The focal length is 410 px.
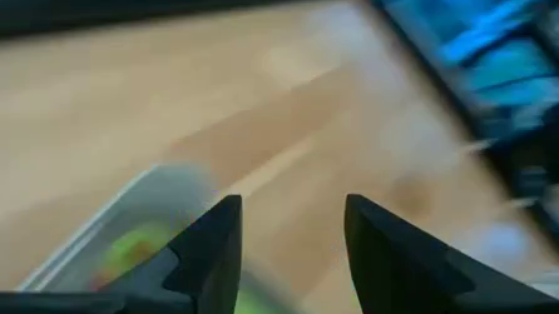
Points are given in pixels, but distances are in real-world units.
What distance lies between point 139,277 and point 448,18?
3.078m

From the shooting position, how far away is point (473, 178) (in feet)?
1.930

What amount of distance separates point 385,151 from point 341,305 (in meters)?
0.209

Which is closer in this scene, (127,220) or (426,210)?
(127,220)

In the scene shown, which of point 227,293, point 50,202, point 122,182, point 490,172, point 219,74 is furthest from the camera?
point 490,172

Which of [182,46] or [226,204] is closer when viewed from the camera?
[226,204]

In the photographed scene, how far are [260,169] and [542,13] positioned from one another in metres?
0.960

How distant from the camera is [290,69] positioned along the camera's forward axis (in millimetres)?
417

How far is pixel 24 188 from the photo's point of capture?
0.199 metres

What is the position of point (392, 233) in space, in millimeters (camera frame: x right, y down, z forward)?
(22, 15, 83)

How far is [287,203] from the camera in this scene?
321 mm

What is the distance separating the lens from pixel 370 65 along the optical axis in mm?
551

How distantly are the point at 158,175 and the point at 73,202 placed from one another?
3.17 inches

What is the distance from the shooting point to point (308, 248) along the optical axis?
12.29 inches

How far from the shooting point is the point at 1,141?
0.660ft

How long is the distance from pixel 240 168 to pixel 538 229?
0.566 meters

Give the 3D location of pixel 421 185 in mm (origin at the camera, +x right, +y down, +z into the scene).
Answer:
(162, 33, 479)

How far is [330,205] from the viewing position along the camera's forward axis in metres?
0.354

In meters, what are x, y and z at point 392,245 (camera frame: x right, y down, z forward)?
(0.021, 0.017, 0.078)

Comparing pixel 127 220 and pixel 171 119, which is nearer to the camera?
pixel 127 220

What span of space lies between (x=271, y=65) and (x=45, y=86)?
0.218m

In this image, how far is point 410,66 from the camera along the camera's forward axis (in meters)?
0.648

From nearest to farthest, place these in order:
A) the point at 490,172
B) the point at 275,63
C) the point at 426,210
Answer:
the point at 275,63
the point at 426,210
the point at 490,172
